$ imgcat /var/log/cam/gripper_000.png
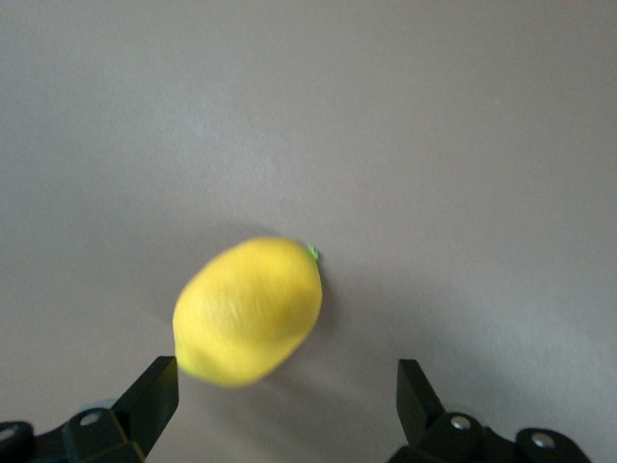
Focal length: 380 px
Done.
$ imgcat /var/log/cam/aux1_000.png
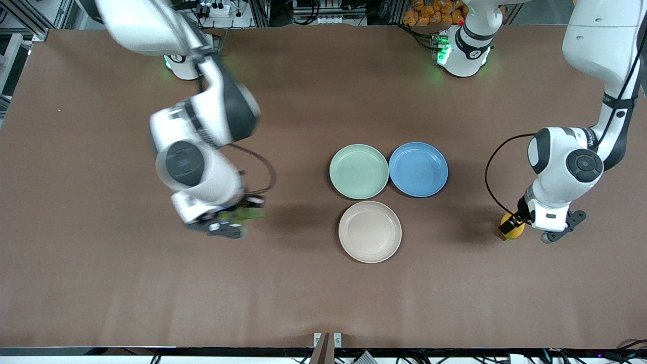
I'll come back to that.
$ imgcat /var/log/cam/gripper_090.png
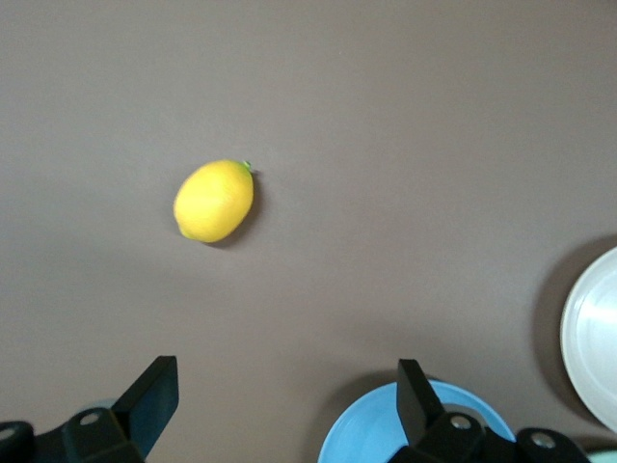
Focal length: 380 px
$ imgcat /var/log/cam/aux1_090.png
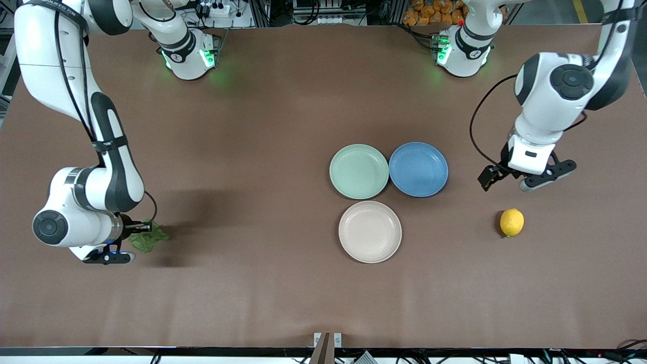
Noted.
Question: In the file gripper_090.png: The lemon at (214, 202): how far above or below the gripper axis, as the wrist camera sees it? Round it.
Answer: It's 8 cm up.

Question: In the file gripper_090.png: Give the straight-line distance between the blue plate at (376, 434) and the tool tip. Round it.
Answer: Close to 26 cm.

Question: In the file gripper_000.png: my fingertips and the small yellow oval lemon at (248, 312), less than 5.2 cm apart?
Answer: Yes

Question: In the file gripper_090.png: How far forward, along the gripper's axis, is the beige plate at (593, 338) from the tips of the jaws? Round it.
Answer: 20 cm.

